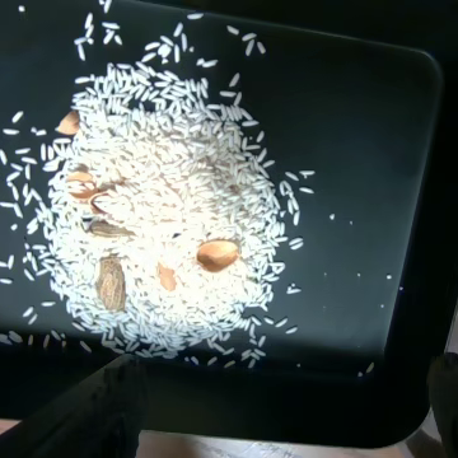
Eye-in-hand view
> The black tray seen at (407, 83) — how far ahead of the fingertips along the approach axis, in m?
About 0.126 meters.
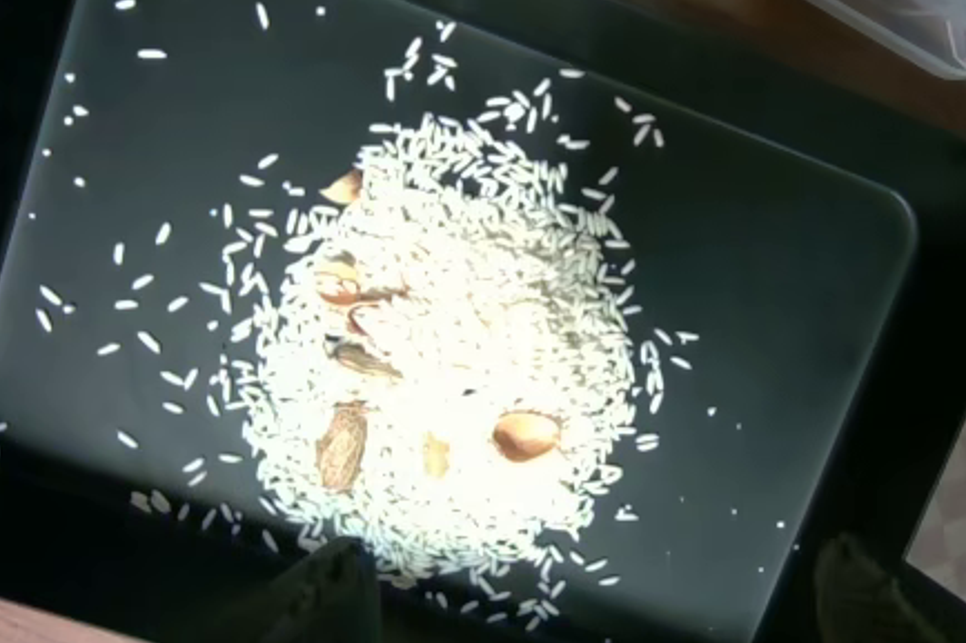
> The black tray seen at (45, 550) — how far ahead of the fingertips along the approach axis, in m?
About 0.075 meters.
